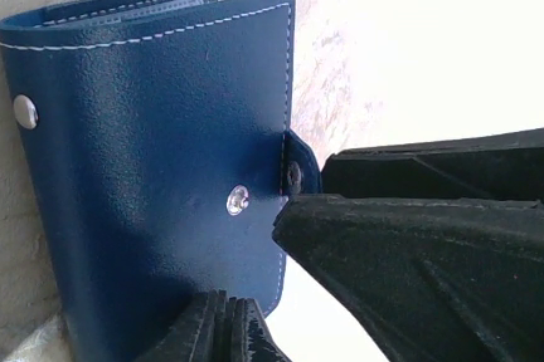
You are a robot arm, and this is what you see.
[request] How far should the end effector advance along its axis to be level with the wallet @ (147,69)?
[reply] 16 millimeters.
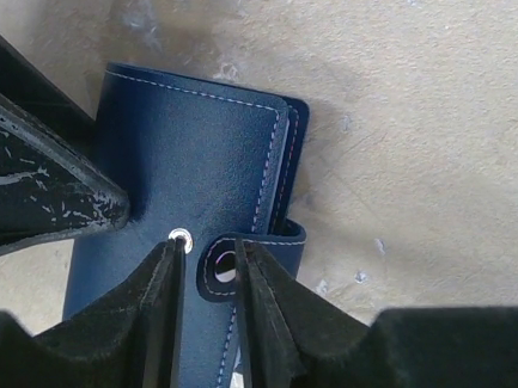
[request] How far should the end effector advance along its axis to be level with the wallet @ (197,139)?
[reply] 39 millimeters.
